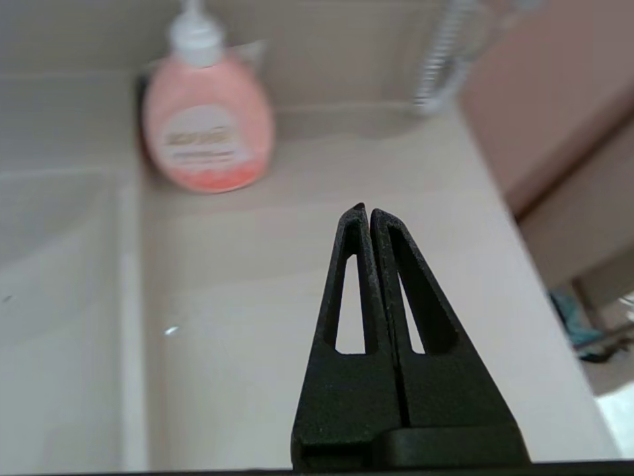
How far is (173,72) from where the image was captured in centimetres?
30.7

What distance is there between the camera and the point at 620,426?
1.20 m

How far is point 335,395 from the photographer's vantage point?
0.07 meters

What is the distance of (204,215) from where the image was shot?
1.324ft

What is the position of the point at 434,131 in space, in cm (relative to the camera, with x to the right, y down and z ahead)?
(13.7, -12.4, 48.5)

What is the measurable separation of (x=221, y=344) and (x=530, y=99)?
20.64 inches

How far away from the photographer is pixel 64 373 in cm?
35.2

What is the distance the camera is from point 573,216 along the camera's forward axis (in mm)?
795

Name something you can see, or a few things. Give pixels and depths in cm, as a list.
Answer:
- pink soap dispenser [207,132]: 34.3 cm

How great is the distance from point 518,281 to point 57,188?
42.3 cm

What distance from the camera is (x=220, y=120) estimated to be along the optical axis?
33.4 cm

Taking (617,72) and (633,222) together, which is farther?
(633,222)

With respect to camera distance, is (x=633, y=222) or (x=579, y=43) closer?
(x=579, y=43)

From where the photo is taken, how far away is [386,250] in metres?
0.11

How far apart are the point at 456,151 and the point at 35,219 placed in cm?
41.9

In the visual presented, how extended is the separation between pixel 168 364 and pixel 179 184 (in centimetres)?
15.8

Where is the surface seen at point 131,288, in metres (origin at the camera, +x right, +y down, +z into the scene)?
(-0.134, 0.037, 0.313)

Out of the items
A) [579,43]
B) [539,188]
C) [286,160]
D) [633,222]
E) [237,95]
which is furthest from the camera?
[539,188]
